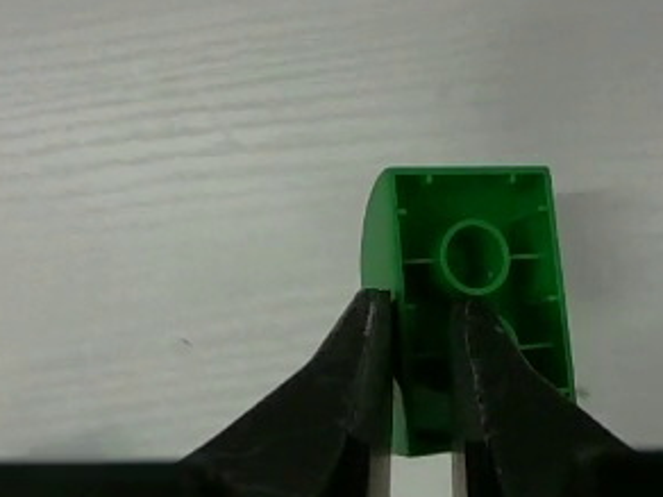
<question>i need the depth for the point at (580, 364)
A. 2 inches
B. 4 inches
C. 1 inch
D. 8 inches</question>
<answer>D. 8 inches</answer>
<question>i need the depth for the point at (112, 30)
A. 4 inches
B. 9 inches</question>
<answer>B. 9 inches</answer>
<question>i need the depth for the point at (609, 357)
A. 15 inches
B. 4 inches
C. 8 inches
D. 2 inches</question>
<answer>C. 8 inches</answer>
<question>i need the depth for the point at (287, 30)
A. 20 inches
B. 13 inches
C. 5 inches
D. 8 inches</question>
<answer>D. 8 inches</answer>
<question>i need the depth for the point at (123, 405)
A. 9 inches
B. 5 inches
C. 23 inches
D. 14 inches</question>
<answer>A. 9 inches</answer>
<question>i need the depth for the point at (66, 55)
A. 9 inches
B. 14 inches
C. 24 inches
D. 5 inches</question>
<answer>A. 9 inches</answer>
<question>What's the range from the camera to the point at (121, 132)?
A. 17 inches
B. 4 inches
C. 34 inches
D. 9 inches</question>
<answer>D. 9 inches</answer>
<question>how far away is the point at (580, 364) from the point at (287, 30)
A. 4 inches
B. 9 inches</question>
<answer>A. 4 inches</answer>
